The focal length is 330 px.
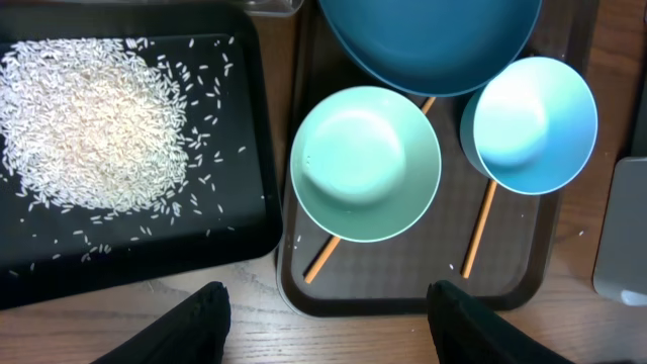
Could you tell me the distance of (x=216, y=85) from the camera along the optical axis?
0.26 metres

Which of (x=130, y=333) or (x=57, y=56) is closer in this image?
(x=57, y=56)

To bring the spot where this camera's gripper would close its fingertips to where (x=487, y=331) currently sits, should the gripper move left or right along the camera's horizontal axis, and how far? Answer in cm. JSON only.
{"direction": "right", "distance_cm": 3.3}

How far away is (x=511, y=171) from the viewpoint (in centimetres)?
32.4

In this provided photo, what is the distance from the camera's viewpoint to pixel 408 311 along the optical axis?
1.088ft

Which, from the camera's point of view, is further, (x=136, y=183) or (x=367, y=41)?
(x=367, y=41)

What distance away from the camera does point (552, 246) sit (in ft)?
1.18

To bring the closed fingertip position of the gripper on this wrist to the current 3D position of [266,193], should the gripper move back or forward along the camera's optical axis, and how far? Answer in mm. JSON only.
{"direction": "forward", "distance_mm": 188}

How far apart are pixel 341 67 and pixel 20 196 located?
26.7 centimetres

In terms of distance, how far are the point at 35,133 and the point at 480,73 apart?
34.6 cm

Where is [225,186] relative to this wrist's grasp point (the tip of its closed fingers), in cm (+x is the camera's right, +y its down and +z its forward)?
(-8.3, -3.0, 18.1)

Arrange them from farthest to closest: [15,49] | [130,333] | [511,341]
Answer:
1. [130,333]
2. [15,49]
3. [511,341]

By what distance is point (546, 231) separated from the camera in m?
0.36

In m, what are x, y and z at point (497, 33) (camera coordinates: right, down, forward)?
(0.150, -0.130, 0.285)

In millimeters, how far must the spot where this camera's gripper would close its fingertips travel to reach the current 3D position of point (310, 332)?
250

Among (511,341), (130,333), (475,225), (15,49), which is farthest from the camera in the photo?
(475,225)

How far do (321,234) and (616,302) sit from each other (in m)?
0.41

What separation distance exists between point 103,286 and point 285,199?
0.15 meters

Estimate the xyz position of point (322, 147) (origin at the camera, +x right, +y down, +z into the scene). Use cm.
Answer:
(-0.3, -3.1, 28.7)

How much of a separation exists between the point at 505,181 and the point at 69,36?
372 millimetres

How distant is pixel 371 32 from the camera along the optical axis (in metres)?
0.29

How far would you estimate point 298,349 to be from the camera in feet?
1.04

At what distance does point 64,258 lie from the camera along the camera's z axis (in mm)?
252

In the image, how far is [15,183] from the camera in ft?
0.78

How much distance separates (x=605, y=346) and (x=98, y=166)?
613 millimetres

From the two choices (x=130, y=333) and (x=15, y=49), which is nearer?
(x=15, y=49)

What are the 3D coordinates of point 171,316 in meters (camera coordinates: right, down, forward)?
(-0.033, 0.029, 0.070)
